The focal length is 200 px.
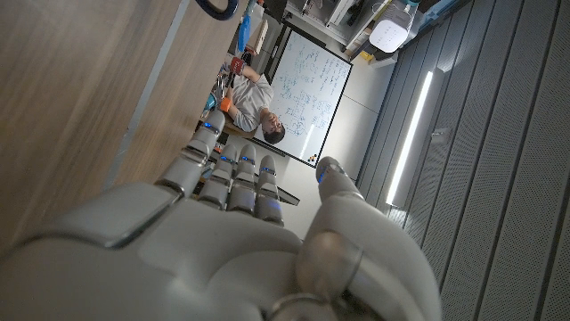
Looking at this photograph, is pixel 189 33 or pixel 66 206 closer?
pixel 66 206

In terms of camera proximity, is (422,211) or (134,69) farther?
(422,211)

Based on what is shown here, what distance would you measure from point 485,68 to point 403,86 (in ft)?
2.683

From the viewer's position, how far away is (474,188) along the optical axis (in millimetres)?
1279

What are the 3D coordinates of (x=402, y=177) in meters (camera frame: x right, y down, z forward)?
(1.060, 0.102, 1.730)

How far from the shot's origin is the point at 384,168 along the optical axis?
2.108m

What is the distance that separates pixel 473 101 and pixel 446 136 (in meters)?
0.277

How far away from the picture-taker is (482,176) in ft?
4.123

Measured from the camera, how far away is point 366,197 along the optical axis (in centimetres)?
222.2

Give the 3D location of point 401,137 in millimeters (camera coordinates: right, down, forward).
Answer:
(1237, -261, 2034)

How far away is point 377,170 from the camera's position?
219.8cm

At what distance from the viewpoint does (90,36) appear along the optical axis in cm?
16.1

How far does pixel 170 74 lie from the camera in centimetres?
29.7

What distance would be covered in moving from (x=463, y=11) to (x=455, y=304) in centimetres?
230.6

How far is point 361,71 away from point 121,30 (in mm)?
2687

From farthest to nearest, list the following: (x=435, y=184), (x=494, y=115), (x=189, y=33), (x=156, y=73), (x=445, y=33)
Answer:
(x=445, y=33) → (x=435, y=184) → (x=494, y=115) → (x=189, y=33) → (x=156, y=73)

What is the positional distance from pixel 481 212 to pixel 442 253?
337 mm

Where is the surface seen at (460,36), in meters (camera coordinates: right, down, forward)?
(1.618, -1.077, 1.787)

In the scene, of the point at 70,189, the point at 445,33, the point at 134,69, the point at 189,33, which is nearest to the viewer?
the point at 70,189

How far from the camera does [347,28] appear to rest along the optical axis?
2208mm

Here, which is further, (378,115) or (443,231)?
(378,115)

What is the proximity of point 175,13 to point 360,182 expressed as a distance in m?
2.459

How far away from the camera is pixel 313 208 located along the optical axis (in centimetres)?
245.0
